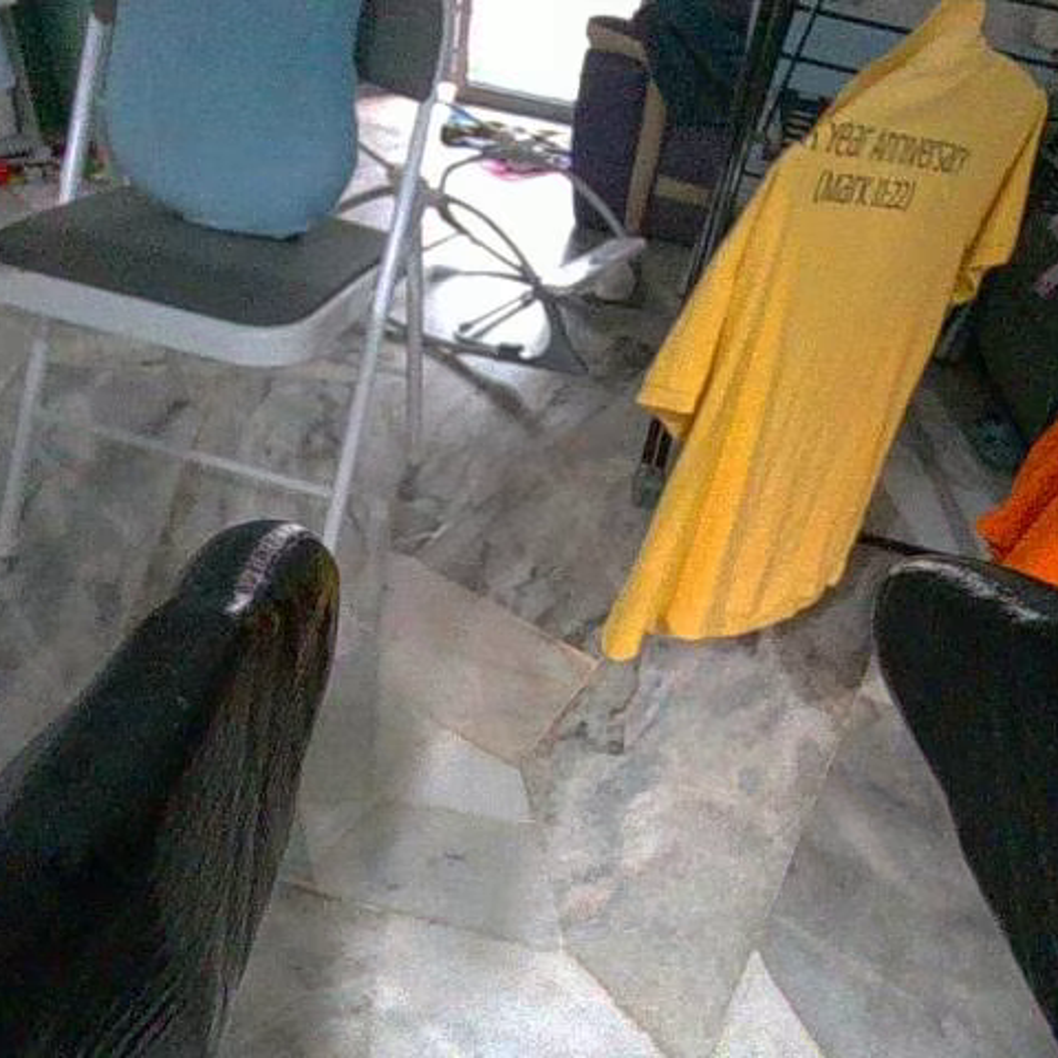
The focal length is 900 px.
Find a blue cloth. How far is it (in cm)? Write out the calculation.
Location: (228, 109)
Endpoints: (104, 112), (353, 120)
Size in the image = sqrt((353 - 104)**2 + (120 - 112)**2) = 249 px
True size ~ 26.7 cm
Depth = focal length * true size / size in the image = 900 * 26.7 / 249 = 96.5 cm
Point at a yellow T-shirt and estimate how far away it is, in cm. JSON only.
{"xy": [785, 373], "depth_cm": 82.0}
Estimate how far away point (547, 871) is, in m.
0.919
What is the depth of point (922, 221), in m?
0.811
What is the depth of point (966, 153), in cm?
79.7
